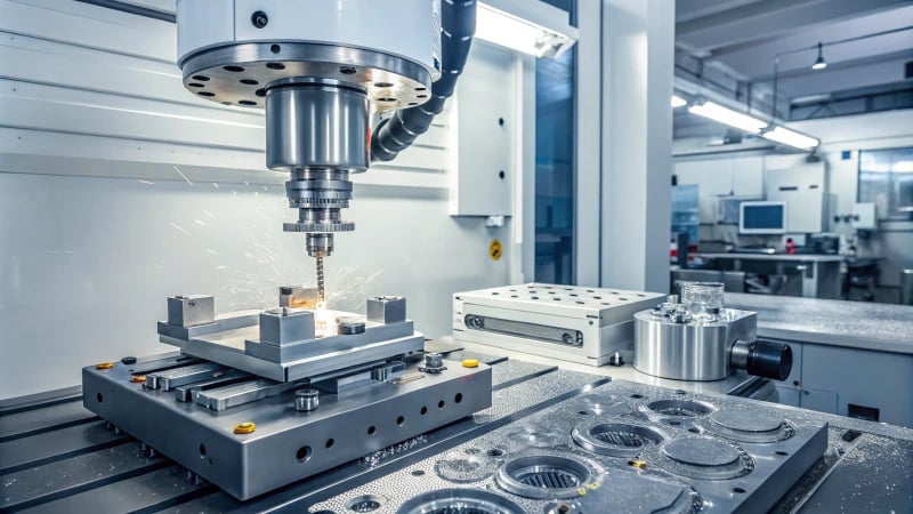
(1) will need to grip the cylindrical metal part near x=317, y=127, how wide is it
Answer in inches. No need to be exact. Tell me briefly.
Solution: About 5 in across.
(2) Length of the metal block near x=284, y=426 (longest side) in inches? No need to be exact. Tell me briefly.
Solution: I'd say 19 in.
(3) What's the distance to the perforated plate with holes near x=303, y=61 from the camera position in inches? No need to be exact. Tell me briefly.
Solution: 33 in or so.
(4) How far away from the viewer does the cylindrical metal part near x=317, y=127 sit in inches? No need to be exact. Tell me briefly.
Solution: I'd say 36 in.
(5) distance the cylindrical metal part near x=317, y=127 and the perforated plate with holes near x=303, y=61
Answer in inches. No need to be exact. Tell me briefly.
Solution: roughly 4 in
